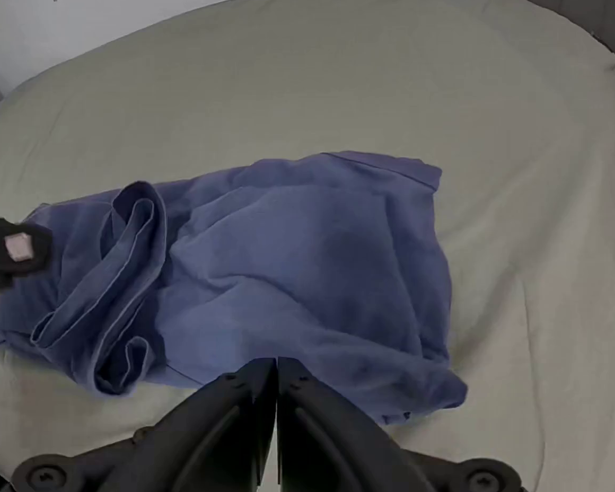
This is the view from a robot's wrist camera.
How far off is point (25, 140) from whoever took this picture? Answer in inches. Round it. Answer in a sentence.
The estimated depth of point (25, 140) from the camera is 16 inches.
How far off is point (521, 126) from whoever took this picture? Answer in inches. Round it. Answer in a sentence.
Point (521, 126) sits 10 inches from the camera.
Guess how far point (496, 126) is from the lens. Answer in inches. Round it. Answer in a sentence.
In camera coordinates, point (496, 126) has a depth of 10 inches.
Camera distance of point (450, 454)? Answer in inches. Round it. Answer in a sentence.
The camera is separated from point (450, 454) by 5 inches.
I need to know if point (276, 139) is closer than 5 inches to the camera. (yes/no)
No
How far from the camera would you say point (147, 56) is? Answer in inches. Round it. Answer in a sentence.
Along the camera's viewing axis, point (147, 56) is 20 inches out.
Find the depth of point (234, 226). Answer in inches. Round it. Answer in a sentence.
The z-distance from the camera to point (234, 226) is 8 inches.
